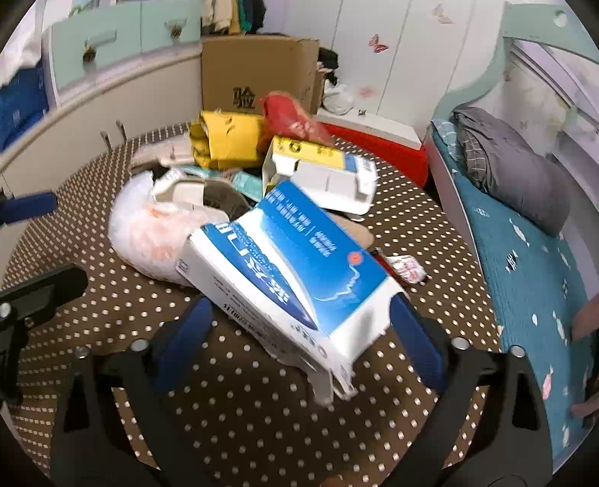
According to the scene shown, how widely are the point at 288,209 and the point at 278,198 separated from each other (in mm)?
10

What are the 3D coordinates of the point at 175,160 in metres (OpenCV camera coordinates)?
(-0.130, -0.084, 0.207)

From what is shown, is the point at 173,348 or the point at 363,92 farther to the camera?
the point at 363,92

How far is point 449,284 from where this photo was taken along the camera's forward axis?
179mm

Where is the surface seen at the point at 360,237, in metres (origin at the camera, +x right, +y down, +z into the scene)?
(0.047, -0.004, 0.176)

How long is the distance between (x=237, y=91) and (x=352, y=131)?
68.4 centimetres

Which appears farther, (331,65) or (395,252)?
(331,65)

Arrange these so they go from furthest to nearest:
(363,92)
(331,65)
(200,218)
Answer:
(363,92) → (331,65) → (200,218)

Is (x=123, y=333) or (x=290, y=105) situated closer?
(x=123, y=333)

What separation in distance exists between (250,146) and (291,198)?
101mm

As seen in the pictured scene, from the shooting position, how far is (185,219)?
126mm

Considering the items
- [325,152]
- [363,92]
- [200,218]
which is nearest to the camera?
[200,218]

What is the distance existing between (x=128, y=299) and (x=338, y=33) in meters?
1.637

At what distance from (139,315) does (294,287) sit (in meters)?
0.114

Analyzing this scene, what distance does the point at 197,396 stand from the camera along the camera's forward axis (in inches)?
4.25

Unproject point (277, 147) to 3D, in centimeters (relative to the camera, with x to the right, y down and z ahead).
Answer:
(-1.7, -7.3, 16.7)

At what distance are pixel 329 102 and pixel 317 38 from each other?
0.488 metres

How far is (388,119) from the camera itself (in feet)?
4.474

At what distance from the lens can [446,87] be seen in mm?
1044

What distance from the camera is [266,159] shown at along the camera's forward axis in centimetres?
21.1

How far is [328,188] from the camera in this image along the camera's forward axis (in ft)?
0.615

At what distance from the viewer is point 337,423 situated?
108mm

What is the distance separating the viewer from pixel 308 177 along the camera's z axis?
0.180m
